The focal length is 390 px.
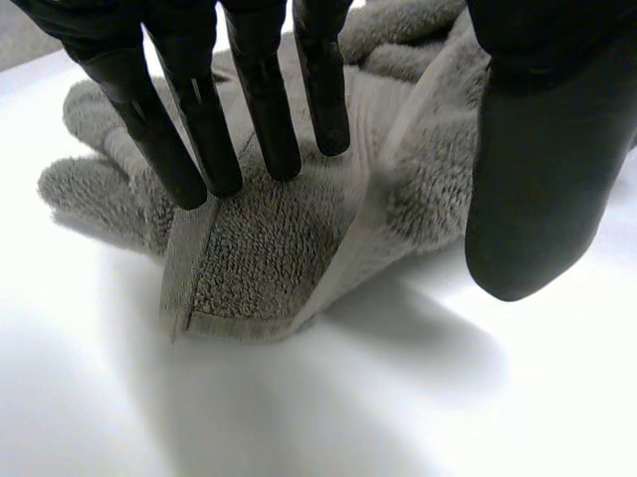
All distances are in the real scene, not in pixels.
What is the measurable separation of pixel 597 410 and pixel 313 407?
10.5 cm

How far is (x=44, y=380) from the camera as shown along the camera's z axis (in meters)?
0.177

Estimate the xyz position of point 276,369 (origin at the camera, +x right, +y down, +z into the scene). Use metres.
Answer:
(-0.018, 0.054, 0.164)

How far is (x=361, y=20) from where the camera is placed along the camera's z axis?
10.29 inches

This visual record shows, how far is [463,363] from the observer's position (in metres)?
0.157

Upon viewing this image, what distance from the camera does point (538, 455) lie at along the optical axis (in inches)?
5.30

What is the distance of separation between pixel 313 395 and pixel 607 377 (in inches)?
4.45

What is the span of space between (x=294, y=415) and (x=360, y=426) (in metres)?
0.026

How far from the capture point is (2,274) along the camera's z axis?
0.225m

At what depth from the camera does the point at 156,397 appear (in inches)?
6.49

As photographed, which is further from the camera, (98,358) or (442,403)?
(98,358)

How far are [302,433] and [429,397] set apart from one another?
51mm

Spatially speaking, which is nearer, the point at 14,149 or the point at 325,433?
the point at 325,433

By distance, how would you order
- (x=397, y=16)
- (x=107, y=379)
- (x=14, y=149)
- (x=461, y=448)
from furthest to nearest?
(x=14, y=149)
(x=397, y=16)
(x=107, y=379)
(x=461, y=448)

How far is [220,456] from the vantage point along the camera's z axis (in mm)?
147

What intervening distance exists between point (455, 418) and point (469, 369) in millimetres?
21

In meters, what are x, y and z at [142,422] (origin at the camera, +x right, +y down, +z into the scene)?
(-0.072, 0.074, 0.159)

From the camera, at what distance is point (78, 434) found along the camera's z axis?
160 millimetres

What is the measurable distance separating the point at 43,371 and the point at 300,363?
0.122 m

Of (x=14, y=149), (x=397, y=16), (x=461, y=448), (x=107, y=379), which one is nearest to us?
(x=461, y=448)

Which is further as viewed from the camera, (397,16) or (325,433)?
(397,16)

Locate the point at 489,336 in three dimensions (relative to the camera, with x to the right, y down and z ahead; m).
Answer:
(0.071, 0.039, 0.162)

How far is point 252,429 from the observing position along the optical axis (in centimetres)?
15.1
